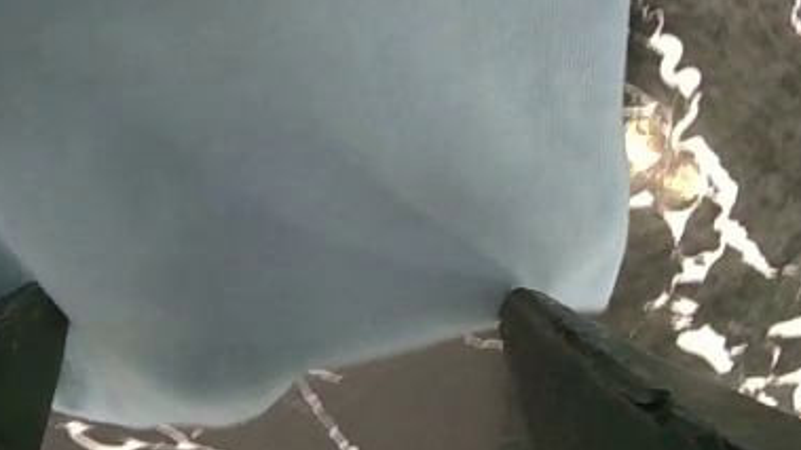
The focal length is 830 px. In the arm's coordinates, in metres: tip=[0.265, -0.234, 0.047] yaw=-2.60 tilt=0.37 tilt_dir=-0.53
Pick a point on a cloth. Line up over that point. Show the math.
Cloth: at (191, 5)
Going straight down, the gripper lands at: (284, 300)
Gap right in the picture ≈ -0.016 m
Gap up in the picture ≈ 0.053 m
Picture right, in the arm's axes = (cos(yaw), sin(yaw)) = (cos(-2.60), sin(-2.60)) = (-0.857, -0.516)
Picture up, in the arm's axes = (-sin(yaw), cos(yaw)) = (0.516, -0.857)
Move = gap right × picture right + gap up × picture up = -0.016 × (-0.857, -0.516) + 0.053 × (0.516, -0.857) = (0.041, -0.037) m
Target = tip + move = (0.265, -0.234) + (0.041, -0.037) = (0.306, -0.271) m
Length of the move = √(0.041² + (-0.037)²) = 0.055 m
Already lined up (within 0.02 m)? 0.055 ≥ 0.02, so no
